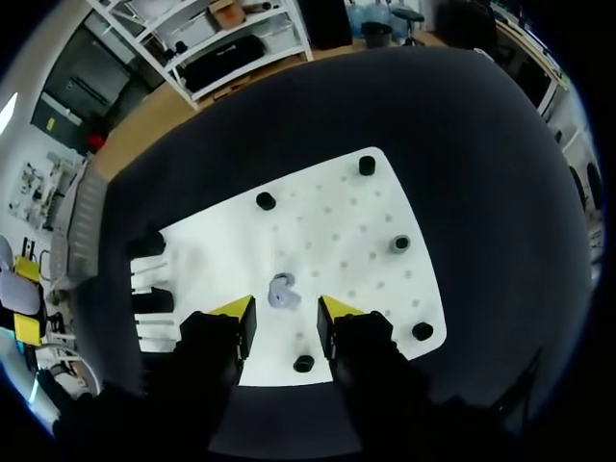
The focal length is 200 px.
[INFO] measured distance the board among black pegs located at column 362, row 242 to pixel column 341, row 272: 2.5 centimetres
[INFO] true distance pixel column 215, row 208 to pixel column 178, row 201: 6.4 centimetres
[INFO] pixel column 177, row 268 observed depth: 16.9 centimetres
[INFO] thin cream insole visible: False
